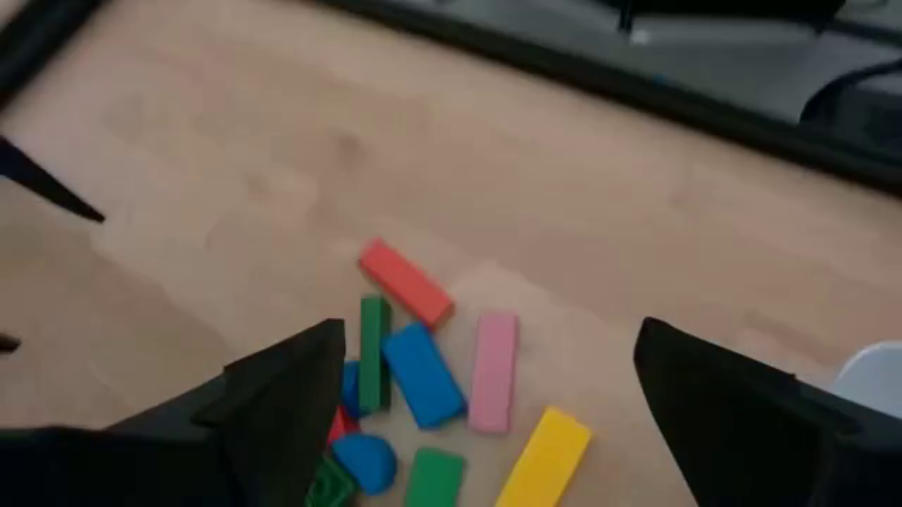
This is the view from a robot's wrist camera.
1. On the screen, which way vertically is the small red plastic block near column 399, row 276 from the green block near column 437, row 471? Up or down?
up
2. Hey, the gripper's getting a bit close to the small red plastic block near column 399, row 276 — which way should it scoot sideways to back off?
right
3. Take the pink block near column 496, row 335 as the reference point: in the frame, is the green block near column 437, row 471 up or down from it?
down
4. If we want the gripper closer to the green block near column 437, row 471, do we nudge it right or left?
left
